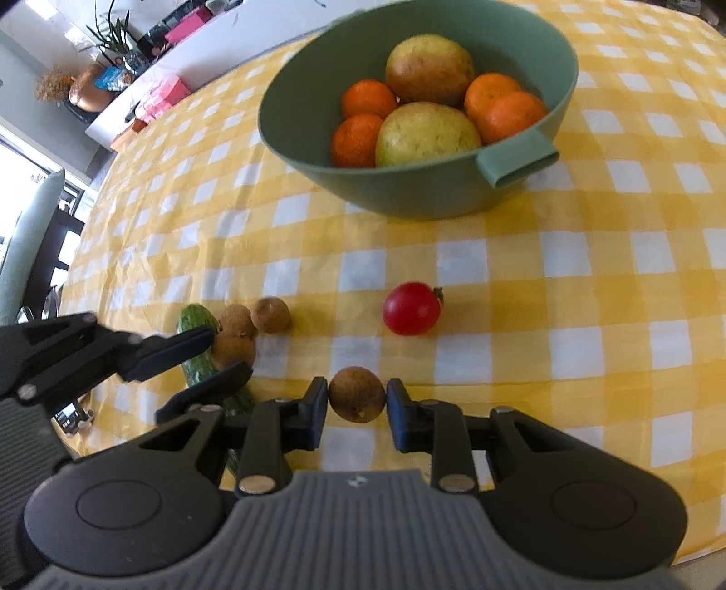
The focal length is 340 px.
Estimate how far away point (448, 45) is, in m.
0.183
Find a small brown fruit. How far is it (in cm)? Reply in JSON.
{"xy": [356, 394], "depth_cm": 13.3}
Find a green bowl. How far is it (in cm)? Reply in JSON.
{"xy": [507, 40], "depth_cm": 17.1}
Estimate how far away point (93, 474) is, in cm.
4.5
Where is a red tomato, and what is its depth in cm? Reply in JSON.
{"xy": [412, 308], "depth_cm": 17.4}
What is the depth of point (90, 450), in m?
0.284
